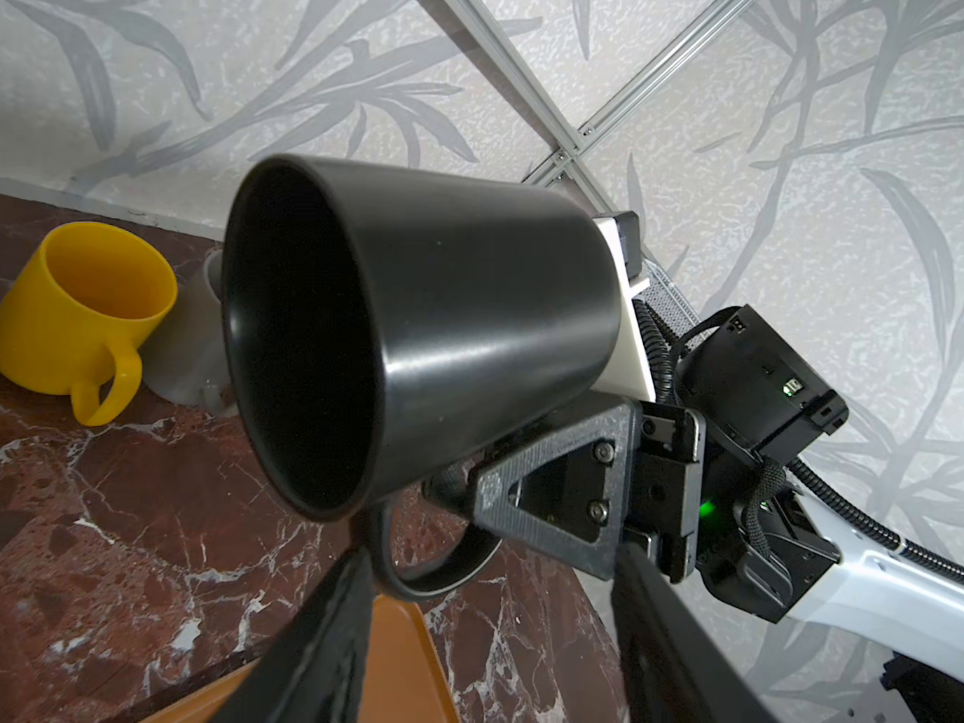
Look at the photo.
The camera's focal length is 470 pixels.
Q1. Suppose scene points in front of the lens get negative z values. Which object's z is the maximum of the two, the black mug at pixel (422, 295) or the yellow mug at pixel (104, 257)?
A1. The black mug.

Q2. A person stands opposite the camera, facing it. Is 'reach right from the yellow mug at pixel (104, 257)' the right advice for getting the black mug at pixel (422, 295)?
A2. No.

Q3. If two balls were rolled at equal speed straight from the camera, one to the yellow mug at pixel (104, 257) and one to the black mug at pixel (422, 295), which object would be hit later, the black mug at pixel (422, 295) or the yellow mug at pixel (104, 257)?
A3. The yellow mug.

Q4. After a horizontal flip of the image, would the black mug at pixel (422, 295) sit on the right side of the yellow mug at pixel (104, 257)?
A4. No.

